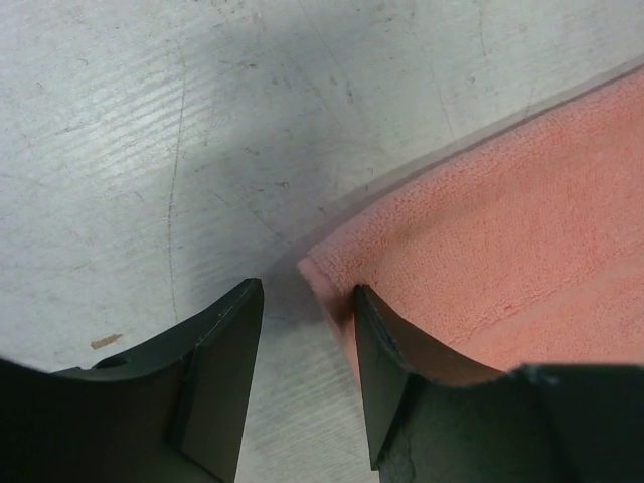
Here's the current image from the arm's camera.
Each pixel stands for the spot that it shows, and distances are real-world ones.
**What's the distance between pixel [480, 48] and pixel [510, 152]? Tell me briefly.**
Around 1.5 in, point to point.

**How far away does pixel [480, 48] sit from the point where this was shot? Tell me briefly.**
Estimated at 5.3 in.

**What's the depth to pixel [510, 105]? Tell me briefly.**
Looks like 5.7 in.

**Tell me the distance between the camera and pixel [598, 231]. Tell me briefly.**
Depth: 6.5 in.

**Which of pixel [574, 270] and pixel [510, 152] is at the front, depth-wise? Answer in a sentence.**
Pixel [510, 152] is in front.

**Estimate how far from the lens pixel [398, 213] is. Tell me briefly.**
5.7 in or so.

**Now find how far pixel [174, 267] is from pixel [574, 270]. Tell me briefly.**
Roughly 6.5 in in a straight line.

